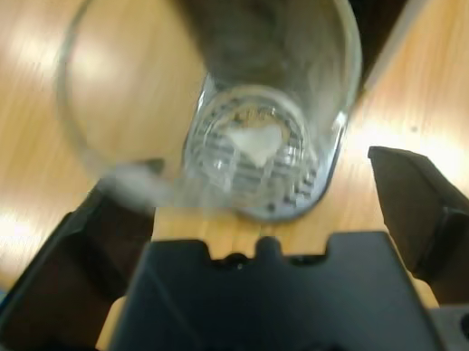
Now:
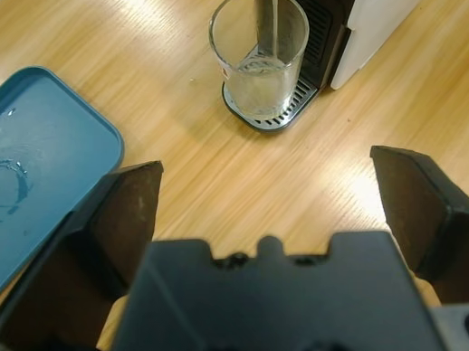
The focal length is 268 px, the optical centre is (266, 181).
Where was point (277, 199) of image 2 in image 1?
hidden
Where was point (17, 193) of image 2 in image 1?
out of view
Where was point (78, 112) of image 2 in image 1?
out of view
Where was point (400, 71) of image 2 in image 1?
[456, 13]
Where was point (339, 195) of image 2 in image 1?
hidden
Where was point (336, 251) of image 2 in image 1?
on the gripper
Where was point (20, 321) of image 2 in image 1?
on the gripper
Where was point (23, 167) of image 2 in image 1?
out of view
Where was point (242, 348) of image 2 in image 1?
on the gripper
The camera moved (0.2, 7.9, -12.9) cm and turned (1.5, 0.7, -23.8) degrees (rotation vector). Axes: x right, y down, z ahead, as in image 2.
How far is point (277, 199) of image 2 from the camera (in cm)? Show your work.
Same point in image 1: hidden, so can't triangulate
Estimated depth ≈ 27.8 cm
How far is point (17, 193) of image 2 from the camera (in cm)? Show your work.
Same point in image 1: out of view, so can't triangulate
Estimated depth ≈ 27.7 cm
